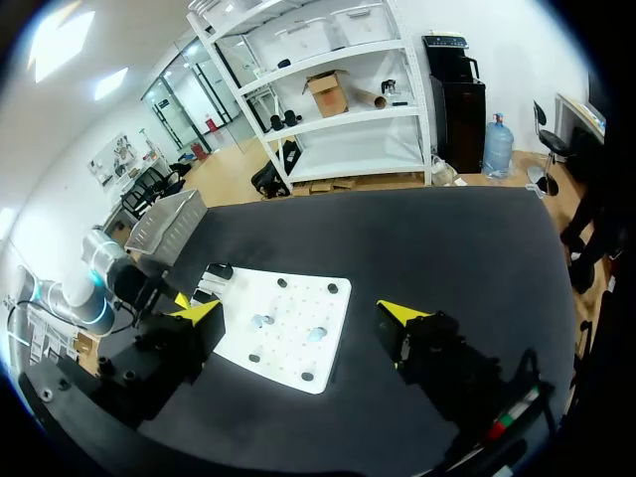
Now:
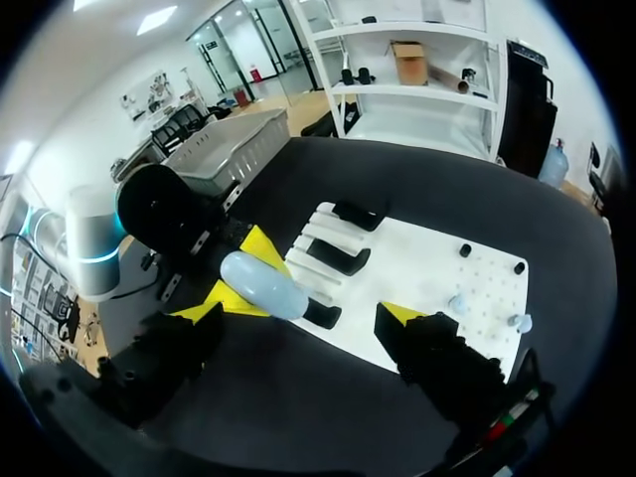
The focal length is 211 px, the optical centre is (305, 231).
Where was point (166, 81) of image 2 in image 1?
[128, 144]
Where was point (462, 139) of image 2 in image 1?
[398, 150]
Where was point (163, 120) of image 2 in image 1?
[130, 184]
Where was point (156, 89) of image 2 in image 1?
[120, 153]
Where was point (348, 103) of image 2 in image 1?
[289, 143]
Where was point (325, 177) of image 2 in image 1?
[218, 243]
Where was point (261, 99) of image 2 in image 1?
[218, 150]
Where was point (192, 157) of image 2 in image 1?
[147, 232]
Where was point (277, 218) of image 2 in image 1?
[191, 277]
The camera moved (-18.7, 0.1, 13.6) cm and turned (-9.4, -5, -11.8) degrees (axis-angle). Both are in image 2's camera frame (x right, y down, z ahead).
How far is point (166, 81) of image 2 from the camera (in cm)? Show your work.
Same point in image 1: (128, 144)
Lens distortion: too large to triangulate
Estimated depth ≈ 268.2 cm
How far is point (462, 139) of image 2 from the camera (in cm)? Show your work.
Same point in image 1: (398, 150)
Lens distortion: too large to triangulate
Estimated depth ≈ 111.0 cm
